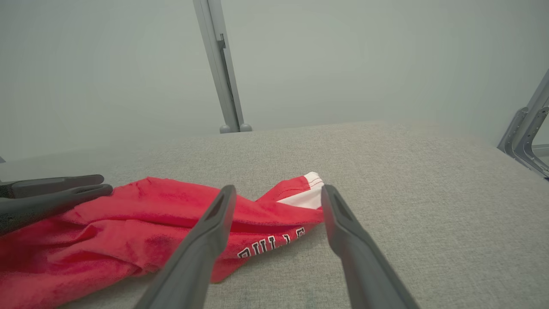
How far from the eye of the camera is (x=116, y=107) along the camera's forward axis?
692 millimetres

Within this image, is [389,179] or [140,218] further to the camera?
[389,179]

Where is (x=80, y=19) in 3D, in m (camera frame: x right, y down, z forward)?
(-0.521, -0.412, 0.536)

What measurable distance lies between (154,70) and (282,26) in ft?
1.300

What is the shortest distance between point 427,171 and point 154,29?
2.331ft

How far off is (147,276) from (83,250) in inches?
2.08

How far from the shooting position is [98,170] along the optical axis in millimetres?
332

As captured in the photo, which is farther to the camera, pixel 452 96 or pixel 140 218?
pixel 452 96

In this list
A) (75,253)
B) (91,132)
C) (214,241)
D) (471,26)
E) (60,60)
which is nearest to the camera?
(214,241)

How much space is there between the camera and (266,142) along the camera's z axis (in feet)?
1.195

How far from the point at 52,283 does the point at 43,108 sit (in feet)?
2.876

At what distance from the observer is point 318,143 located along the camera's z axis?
343mm

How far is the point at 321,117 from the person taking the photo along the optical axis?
28.03 inches

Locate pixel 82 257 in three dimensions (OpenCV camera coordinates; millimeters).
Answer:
(-146, 65, 157)

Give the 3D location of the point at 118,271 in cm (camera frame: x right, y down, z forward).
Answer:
(-11.8, 7.4, 15.7)

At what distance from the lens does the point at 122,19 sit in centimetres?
54.2

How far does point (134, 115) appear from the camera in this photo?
2.322 ft

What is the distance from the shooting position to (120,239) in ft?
0.508

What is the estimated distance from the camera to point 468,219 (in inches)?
7.77

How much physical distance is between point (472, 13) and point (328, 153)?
0.622 m

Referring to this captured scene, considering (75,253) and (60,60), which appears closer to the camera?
(75,253)

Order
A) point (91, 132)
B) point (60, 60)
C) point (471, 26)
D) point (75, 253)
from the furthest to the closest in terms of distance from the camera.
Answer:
1. point (91, 132)
2. point (60, 60)
3. point (471, 26)
4. point (75, 253)

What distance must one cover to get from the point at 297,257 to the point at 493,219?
0.193 m
